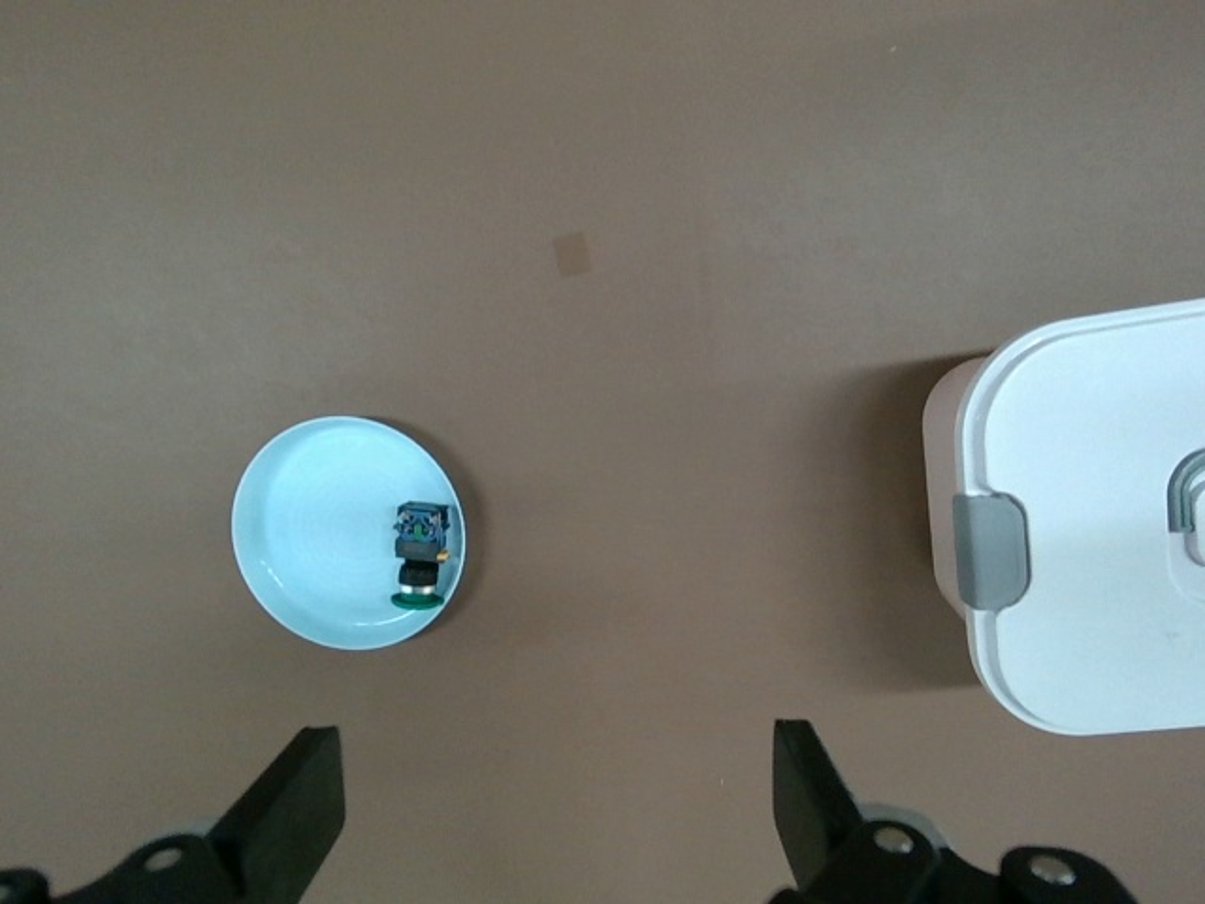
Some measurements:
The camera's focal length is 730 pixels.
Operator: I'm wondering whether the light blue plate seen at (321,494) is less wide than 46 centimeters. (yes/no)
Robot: Yes
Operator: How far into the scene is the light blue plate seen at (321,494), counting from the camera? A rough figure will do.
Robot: 23 inches
